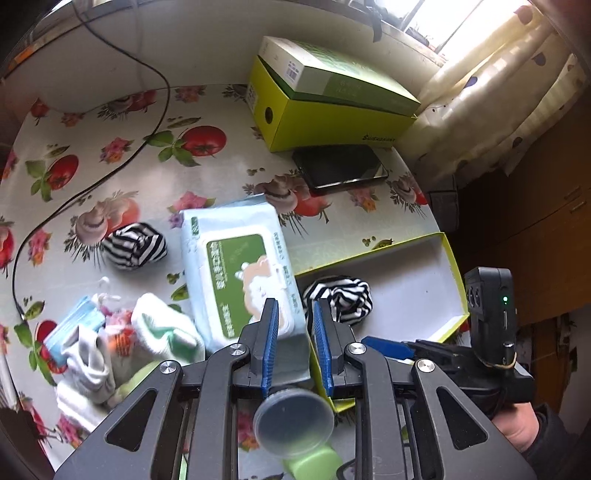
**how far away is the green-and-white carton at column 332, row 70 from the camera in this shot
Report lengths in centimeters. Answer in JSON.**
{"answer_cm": 20}

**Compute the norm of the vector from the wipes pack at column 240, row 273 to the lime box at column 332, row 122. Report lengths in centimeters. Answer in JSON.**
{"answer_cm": 25}

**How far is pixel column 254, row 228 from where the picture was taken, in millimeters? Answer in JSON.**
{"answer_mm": 193}

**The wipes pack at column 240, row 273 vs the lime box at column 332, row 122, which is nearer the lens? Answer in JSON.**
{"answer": "wipes pack"}

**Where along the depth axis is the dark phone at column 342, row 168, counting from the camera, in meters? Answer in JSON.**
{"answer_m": 0.33}

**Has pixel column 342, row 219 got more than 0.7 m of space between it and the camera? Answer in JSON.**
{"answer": false}

